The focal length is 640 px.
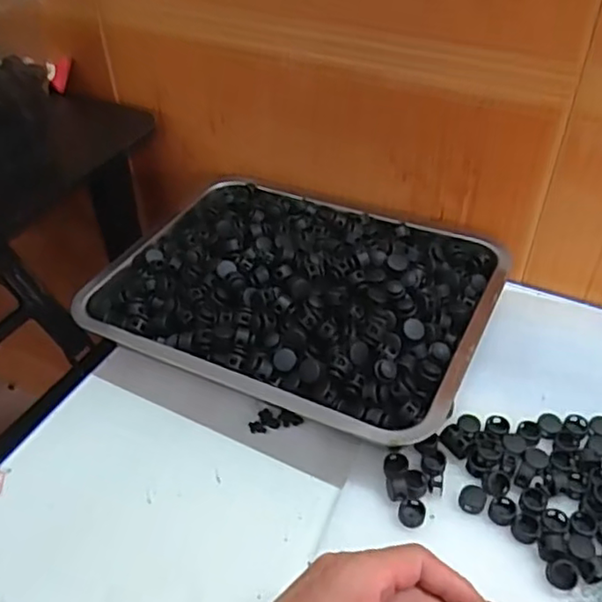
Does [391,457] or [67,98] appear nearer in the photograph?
[391,457]

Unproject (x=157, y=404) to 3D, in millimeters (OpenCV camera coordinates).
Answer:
(-113, 82, 506)

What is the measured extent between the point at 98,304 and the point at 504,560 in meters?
0.360

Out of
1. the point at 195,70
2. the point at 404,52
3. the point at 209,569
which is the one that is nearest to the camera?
the point at 209,569

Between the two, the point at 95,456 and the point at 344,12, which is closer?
the point at 95,456

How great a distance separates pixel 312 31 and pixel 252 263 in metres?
0.212

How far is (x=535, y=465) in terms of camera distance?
1.431ft

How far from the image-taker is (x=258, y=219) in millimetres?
585

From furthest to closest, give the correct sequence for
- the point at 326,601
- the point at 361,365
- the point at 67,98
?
the point at 67,98 → the point at 361,365 → the point at 326,601

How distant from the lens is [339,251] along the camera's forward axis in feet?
1.743

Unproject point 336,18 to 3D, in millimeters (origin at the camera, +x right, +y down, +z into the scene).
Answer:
(30, -239, 541)

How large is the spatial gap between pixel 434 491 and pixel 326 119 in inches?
13.63

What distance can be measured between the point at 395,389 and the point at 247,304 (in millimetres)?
129

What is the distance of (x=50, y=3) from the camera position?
2.138 feet

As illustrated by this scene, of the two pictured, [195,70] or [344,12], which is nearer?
[344,12]

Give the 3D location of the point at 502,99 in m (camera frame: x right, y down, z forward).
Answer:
(0.159, -0.159, 0.508)

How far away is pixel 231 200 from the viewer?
63.1 cm

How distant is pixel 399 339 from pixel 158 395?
0.196 metres

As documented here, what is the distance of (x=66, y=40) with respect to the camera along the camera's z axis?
693 mm

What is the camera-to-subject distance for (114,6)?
625 millimetres

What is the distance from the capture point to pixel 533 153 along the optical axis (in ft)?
1.711

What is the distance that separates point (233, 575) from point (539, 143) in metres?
0.396

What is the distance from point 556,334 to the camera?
0.536m
